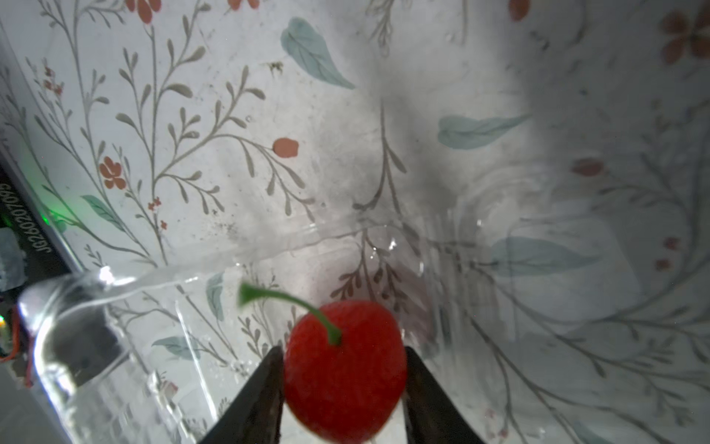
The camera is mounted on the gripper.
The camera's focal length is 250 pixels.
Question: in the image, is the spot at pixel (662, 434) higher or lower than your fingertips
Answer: Lower.

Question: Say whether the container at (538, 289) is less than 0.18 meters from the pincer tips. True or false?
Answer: True.

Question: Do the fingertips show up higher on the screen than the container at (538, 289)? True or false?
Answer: False.

